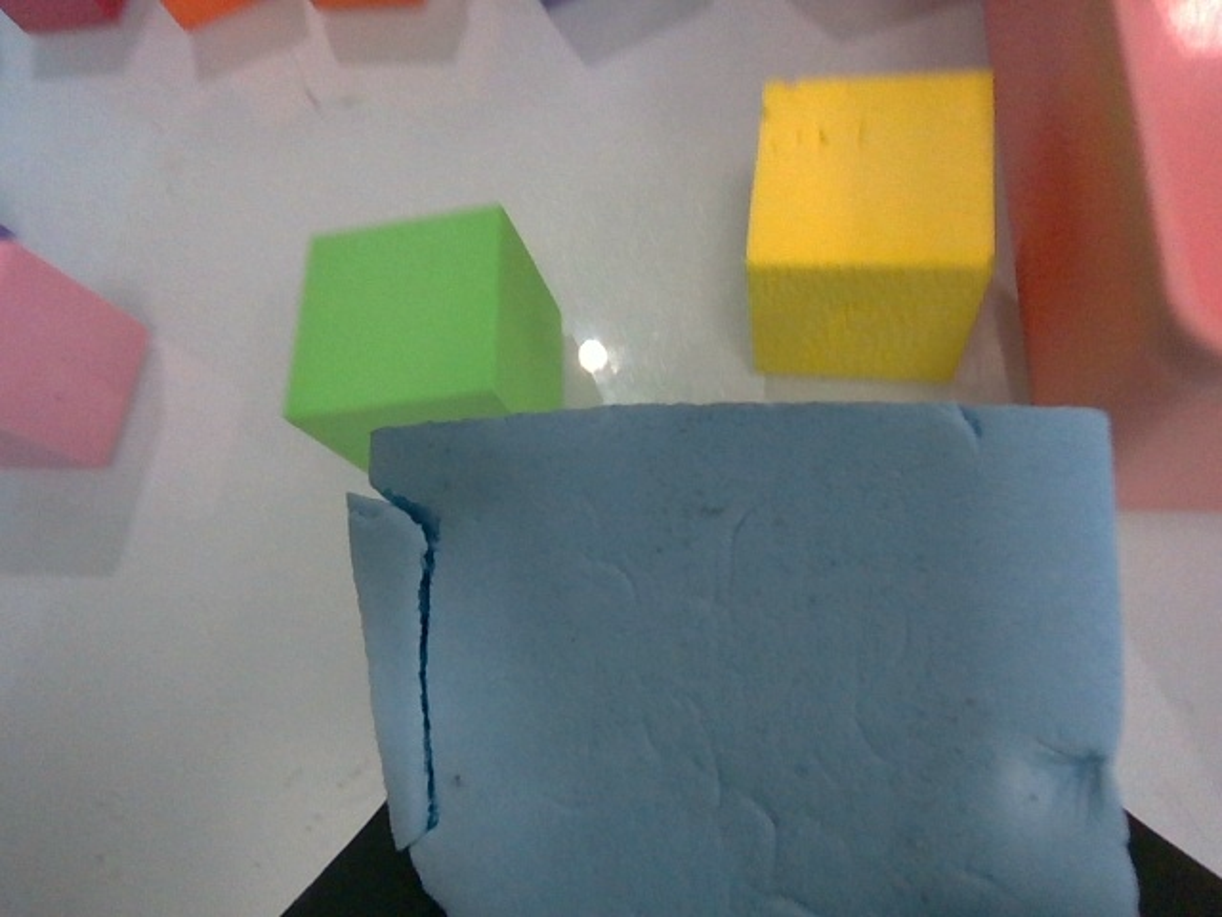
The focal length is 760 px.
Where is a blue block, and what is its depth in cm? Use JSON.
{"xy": [778, 660], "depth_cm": 6.1}
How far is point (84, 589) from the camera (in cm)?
28.2
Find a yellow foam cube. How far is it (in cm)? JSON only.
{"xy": [871, 195], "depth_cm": 19.2}
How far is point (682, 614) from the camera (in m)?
0.062
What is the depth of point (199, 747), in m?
0.251
